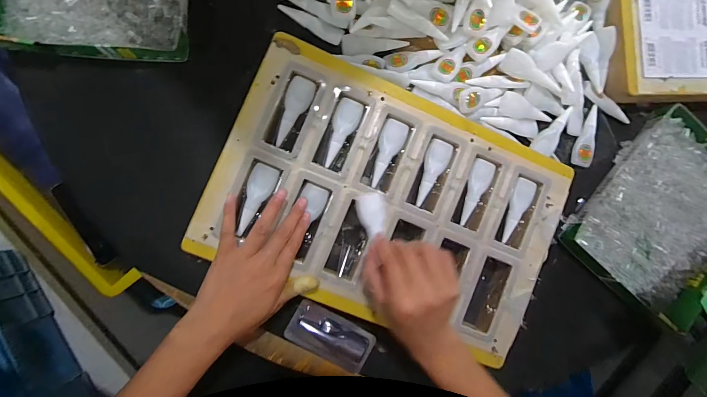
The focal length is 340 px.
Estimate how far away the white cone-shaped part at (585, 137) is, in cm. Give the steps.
Edge pixels: (592, 105), (580, 166)
Real span ≈ 9.0 cm
Apparent span = √((592 - 580)² + (166 - 105)²) = 62 px
Depth = focal length × real span / apparent span = 340 × 9.0 / 62 = 49.4 cm
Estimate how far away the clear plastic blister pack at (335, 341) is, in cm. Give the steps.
Edge pixels: (292, 316), (368, 357)
Real span ≈ 10.8 cm
Apparent span = √((368 - 292)² + (357 - 316)²) = 86 px
Depth = focal length × real span / apparent span = 340 × 10.8 / 86 = 42.7 cm
